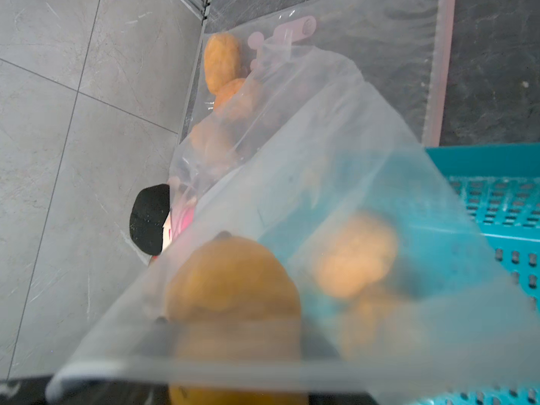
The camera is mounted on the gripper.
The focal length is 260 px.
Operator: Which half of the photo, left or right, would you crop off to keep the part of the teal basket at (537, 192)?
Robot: Left
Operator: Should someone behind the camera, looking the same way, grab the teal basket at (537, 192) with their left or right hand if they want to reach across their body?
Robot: Left
